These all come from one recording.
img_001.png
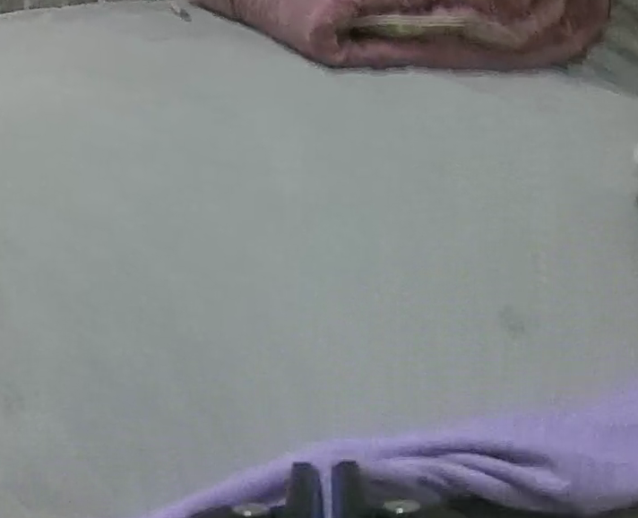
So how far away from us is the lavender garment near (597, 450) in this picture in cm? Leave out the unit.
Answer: 22.2
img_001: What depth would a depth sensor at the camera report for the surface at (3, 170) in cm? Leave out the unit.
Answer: 44.7
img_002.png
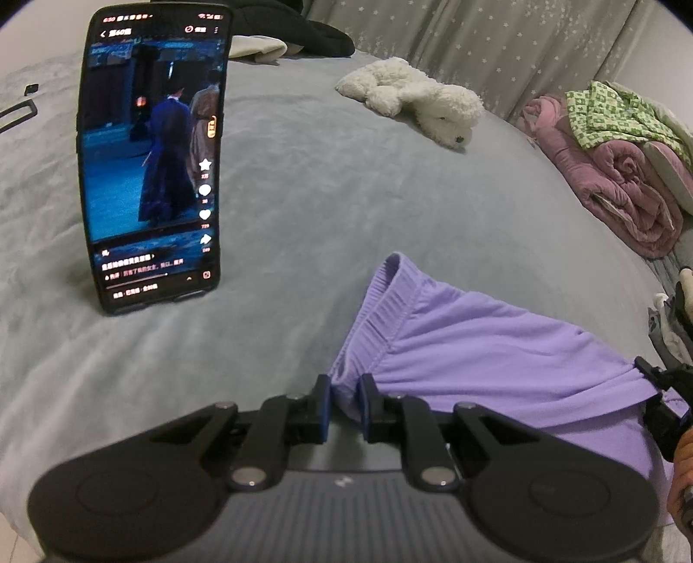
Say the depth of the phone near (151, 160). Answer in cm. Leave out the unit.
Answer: 12.6
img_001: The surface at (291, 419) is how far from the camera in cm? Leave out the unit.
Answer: 25.0
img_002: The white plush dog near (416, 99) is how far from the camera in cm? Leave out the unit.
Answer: 47.4
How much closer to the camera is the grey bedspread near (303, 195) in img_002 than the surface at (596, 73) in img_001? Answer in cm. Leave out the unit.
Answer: 68.8
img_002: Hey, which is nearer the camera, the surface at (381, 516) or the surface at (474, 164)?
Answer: surface at (381, 516)
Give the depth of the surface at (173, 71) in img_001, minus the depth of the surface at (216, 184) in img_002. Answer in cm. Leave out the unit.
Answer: 58.2
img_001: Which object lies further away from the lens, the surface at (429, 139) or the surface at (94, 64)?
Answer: surface at (94, 64)
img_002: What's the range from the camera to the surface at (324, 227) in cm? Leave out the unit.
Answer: 24.5
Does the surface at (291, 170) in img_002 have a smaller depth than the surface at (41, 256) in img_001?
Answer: Yep.
